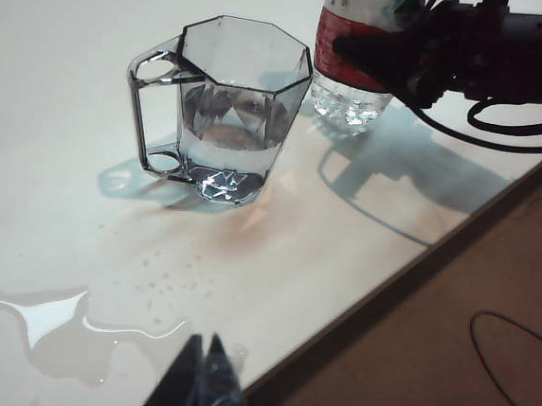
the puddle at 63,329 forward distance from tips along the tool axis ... 10 centimetres
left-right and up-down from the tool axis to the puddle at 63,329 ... 9 centimetres to the left and 10 centimetres down
